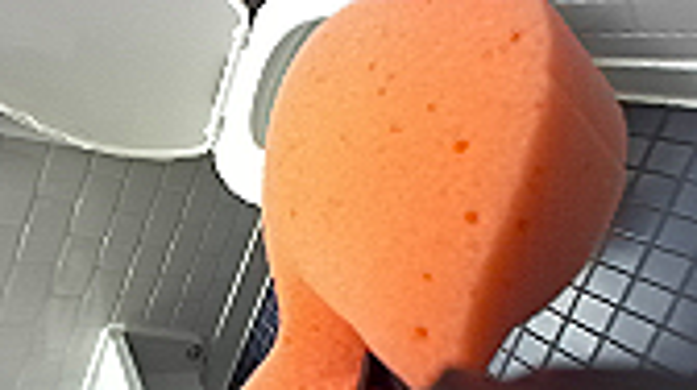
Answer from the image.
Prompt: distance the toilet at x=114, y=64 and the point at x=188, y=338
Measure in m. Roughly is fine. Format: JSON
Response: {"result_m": 0.80}

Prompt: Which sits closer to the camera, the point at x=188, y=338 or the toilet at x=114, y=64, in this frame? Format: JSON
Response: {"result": "toilet at x=114, y=64"}

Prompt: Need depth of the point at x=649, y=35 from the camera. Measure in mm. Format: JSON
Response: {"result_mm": 451}

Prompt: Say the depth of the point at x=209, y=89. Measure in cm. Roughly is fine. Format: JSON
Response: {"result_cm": 66}

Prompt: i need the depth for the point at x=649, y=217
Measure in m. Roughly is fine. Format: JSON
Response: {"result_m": 0.54}

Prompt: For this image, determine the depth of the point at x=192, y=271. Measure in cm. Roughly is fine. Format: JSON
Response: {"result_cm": 104}

